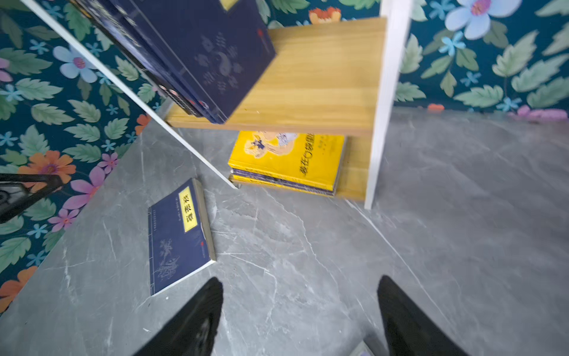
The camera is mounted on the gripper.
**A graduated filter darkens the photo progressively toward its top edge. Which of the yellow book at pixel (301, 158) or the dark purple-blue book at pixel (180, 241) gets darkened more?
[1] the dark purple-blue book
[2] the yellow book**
[2]

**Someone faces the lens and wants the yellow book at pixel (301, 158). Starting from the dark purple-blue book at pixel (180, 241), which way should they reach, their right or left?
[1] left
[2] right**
[1]

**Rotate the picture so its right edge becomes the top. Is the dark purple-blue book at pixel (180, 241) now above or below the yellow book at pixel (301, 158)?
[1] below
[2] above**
[1]

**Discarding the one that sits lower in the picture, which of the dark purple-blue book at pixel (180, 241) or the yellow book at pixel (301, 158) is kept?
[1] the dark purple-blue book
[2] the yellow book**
[2]

